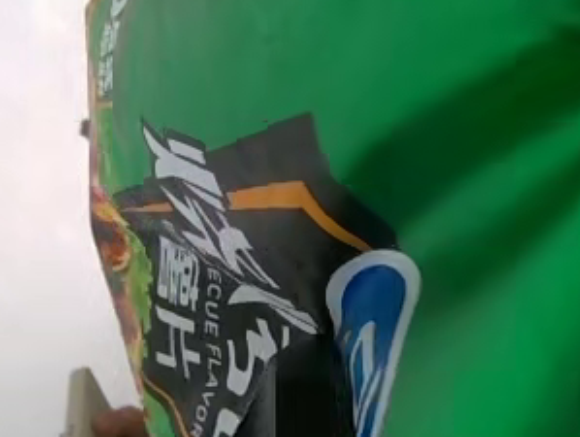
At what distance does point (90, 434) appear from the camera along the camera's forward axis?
440mm

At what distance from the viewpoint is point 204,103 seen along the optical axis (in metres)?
0.102

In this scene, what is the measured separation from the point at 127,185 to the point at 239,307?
0.042 meters

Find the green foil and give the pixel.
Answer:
(559,201)

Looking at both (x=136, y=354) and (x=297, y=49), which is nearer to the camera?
(x=297, y=49)

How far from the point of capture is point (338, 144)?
0.075 metres

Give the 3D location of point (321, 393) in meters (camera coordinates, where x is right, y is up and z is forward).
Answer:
(0.003, -0.018, 0.080)

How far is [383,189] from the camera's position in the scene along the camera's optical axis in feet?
0.231

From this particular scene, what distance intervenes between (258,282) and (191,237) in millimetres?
21

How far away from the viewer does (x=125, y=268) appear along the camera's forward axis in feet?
0.500

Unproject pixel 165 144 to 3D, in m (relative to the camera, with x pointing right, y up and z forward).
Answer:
(-0.019, 0.011, 0.118)

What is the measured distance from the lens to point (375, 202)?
7.2 centimetres

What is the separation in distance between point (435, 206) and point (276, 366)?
0.030 metres

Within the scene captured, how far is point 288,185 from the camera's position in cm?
8.7

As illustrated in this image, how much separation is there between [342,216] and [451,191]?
1.6 centimetres

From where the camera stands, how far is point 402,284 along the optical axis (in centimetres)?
6.7

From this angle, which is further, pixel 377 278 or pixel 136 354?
pixel 136 354
